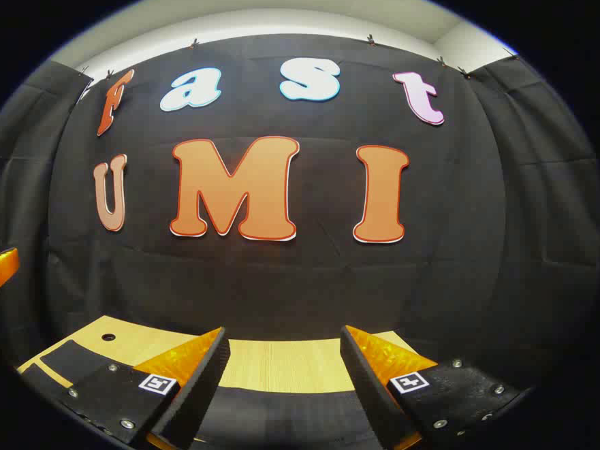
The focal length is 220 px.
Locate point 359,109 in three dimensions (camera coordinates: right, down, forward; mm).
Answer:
(190, -399, 564)

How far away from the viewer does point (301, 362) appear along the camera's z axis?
1.599ft

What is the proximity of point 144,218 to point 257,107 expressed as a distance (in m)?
0.510

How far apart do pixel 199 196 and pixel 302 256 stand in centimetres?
33.7

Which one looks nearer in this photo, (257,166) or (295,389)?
(295,389)

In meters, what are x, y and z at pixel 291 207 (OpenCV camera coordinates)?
(-0.022, -0.050, 0.561)

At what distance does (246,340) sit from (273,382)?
0.231 meters

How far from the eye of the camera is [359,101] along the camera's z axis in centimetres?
56.3

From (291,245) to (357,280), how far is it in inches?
8.87

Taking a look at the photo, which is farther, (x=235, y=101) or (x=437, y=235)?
(x=437, y=235)

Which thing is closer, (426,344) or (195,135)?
(195,135)

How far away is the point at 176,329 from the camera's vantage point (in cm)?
58.1

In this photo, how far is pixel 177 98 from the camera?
0.510 m

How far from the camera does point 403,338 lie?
0.652m

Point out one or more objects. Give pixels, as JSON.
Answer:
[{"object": "dark cloth", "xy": [280, 416]}]

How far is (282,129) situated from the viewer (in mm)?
549

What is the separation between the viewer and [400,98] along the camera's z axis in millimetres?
573

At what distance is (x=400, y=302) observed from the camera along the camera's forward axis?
62.7 centimetres
